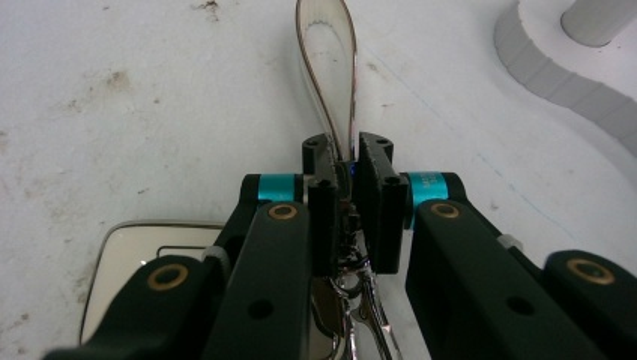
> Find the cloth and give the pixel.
Cloth not visible
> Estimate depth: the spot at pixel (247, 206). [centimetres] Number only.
7.6
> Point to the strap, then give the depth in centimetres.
(325, 45), 13.3 centimeters
